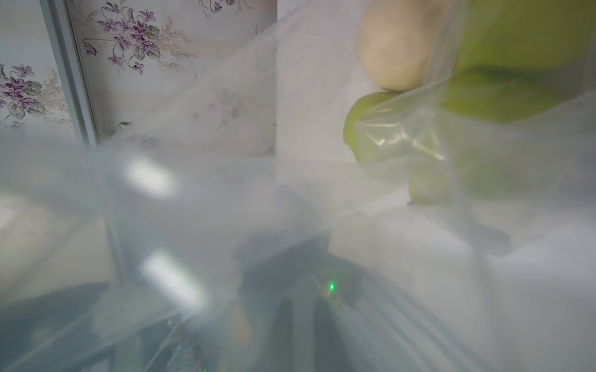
Query: Can you measure the spot at pixel <175, 26> to the spot at pixel <36, 50>?
(1) 9.5 in (2) 4.9 in
Result: 1
Query: Need depth of the spot at pixel <202, 31> from the camera.
(1) 20.0 in (2) 37.4 in
Result: 1
Query: Between the spot at pixel <52, 90> and the spot at pixel <202, 31>, what's the distance?
(1) 12.1 in (2) 23.4 in (3) 45.1 in (4) 87.1 in
Result: 1
Query: Depth of the spot at pixel <36, 50> from the viewer?
(1) 15.8 in (2) 5.1 in (3) 2.9 in (4) 9.0 in
Result: 1
